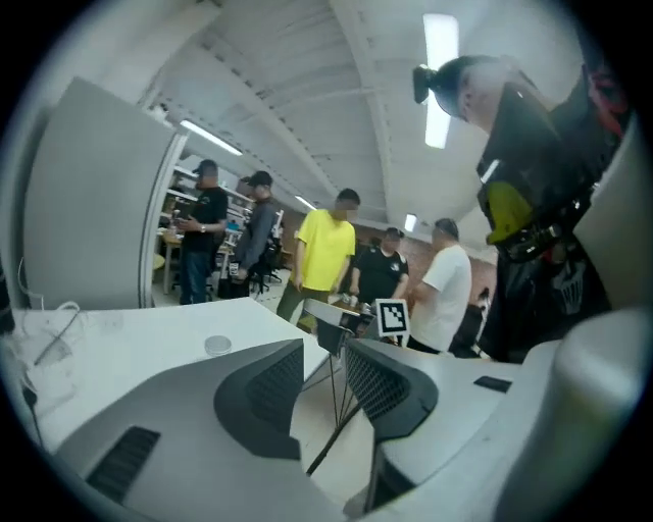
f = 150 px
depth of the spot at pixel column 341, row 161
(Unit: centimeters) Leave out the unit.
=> 263.9
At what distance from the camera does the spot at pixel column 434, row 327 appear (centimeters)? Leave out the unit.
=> 74.9
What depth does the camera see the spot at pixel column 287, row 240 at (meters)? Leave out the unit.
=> 5.043
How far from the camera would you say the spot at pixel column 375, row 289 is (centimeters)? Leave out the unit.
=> 162.9
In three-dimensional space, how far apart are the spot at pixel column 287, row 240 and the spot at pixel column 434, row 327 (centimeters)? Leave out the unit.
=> 483.4
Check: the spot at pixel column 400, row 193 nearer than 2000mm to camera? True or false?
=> False.
